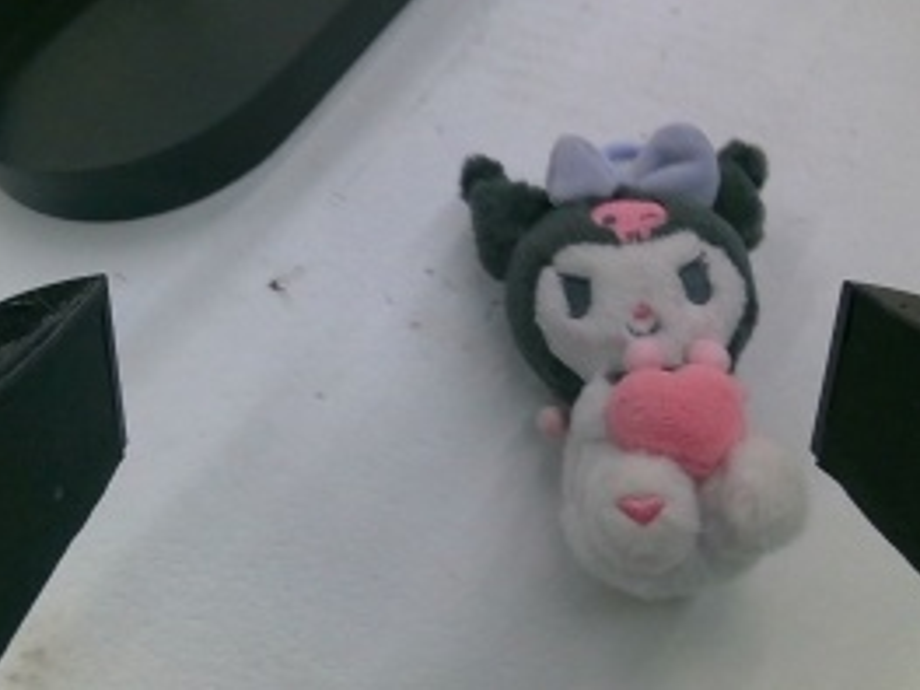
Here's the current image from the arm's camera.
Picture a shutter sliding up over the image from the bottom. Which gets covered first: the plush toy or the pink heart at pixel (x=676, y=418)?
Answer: The pink heart
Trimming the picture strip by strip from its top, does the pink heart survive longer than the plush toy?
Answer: Yes
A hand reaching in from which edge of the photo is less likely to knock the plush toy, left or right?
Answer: Left
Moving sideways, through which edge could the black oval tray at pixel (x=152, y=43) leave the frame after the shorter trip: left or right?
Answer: Left
